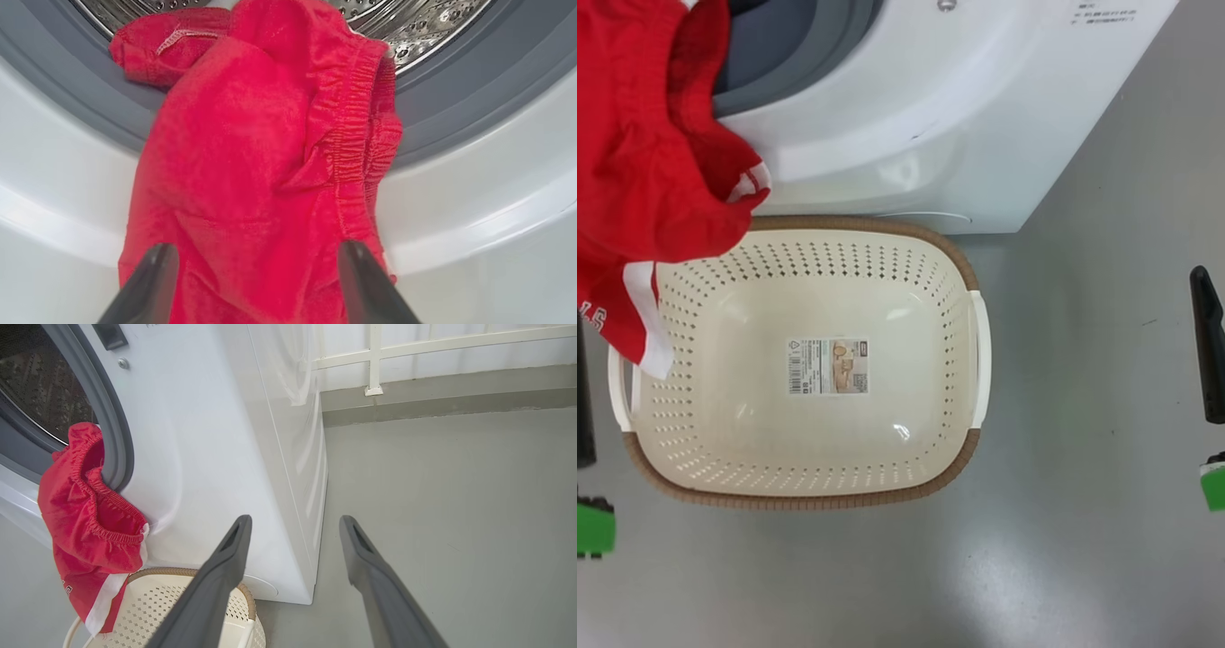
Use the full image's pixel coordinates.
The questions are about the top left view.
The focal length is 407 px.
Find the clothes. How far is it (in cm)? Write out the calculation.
Pixel: (257, 172)
Edge pixels: (123, 244), (378, 234)
Span in the image = sqrt((378 - 123)^2 + (244 - 234)^2) = 255 px
Physical span: about 13.4 cm
Depth = focal length * physical span / span in the image = 407 * 13.4 / 255 = 21.4 cm
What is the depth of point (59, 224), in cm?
26.1
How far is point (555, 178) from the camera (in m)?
0.240
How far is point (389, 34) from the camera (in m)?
0.499
